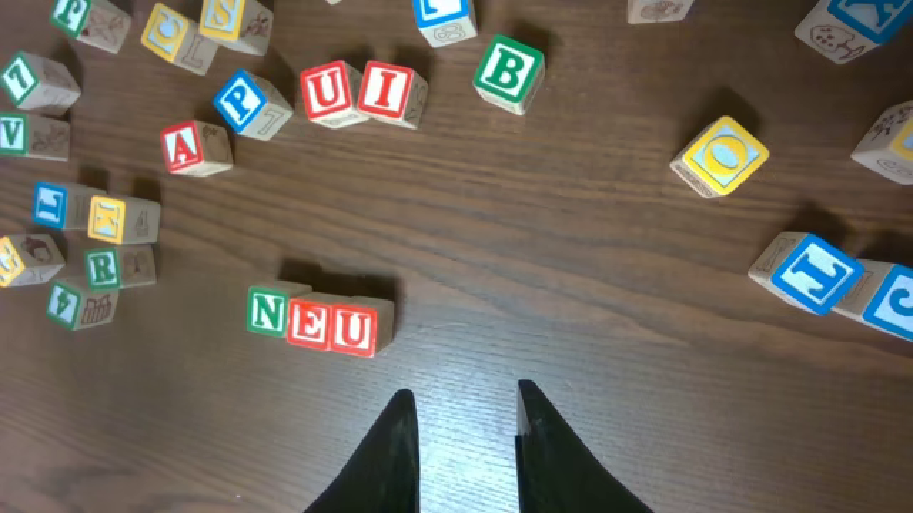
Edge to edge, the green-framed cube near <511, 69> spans 3.4 centimetres.
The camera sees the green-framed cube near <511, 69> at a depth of 25.0 centimetres.
